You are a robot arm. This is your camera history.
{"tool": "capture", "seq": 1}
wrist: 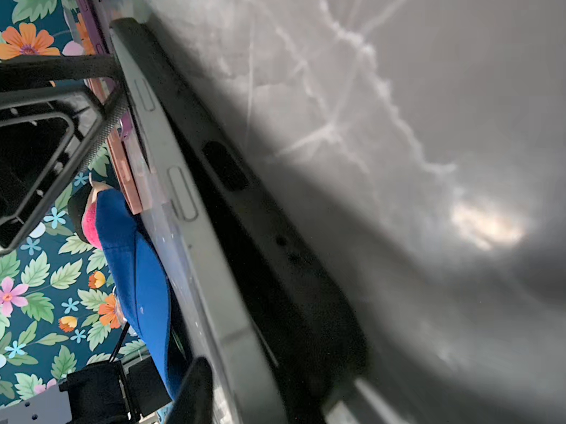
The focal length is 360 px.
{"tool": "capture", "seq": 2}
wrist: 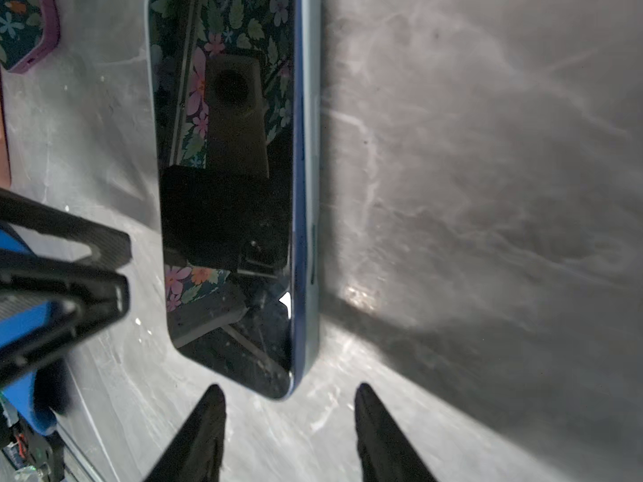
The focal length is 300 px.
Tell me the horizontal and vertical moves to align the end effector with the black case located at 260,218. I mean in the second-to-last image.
0.6 cm right and 3.9 cm up, roughly.
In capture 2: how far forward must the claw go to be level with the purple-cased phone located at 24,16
Roughly 14.9 cm.
